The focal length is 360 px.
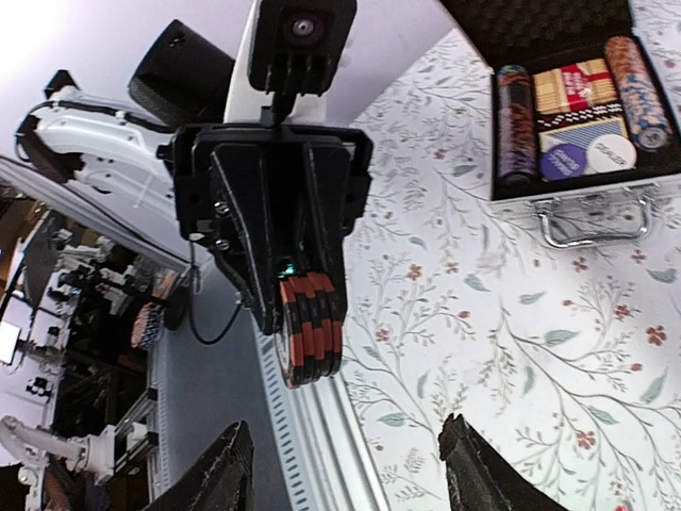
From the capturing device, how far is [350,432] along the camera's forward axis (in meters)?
0.354

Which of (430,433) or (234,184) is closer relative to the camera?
(234,184)

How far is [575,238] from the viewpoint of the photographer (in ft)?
0.912

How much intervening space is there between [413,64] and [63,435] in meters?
3.440

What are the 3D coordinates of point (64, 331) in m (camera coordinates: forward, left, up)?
(2.628, 2.570, -0.721)

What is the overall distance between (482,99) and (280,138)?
1.251 ft

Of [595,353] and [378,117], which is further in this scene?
[378,117]

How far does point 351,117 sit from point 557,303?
51.5cm

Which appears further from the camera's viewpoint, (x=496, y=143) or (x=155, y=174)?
(x=496, y=143)

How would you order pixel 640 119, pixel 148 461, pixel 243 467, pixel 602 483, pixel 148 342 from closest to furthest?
pixel 243 467, pixel 602 483, pixel 640 119, pixel 148 461, pixel 148 342

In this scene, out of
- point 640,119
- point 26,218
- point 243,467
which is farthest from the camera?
point 26,218

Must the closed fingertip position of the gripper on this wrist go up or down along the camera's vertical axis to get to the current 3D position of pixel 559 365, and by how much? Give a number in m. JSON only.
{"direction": "down", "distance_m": 0.038}

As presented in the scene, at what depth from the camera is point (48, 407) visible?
2261 millimetres

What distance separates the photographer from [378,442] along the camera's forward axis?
12.91 inches

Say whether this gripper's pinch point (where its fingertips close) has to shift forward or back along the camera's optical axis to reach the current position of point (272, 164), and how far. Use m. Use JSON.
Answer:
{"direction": "forward", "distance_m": 0.065}

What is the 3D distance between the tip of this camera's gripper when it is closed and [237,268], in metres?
0.089

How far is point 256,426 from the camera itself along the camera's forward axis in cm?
45.1

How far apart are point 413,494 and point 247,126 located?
12.65 inches

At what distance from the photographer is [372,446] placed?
328 mm

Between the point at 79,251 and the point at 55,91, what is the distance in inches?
31.80

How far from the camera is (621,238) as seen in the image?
0.810 feet

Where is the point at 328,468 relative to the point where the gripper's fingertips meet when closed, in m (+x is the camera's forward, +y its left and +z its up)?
(0.255, 0.016, -0.182)

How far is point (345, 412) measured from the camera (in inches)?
14.58

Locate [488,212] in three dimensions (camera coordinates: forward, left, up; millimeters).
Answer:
(359, -154, 43)

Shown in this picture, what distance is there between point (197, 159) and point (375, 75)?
59.9 cm

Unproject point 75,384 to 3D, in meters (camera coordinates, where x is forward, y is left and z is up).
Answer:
(2.468, 2.366, -1.161)

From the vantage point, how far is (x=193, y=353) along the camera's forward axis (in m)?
0.660
